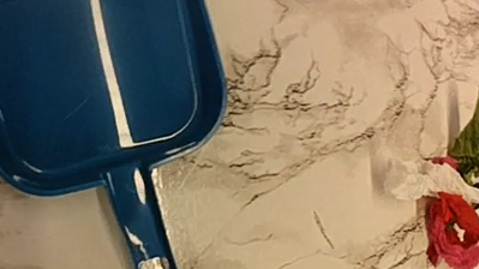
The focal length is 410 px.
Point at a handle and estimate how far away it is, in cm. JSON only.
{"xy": [130, 183], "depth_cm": 18.8}
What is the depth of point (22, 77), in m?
0.179
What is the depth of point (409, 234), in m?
0.253
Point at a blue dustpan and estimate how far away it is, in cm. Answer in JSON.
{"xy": [89, 54], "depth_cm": 18.8}
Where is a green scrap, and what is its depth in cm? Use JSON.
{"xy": [468, 149], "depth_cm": 24.9}
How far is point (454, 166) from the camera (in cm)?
25.0
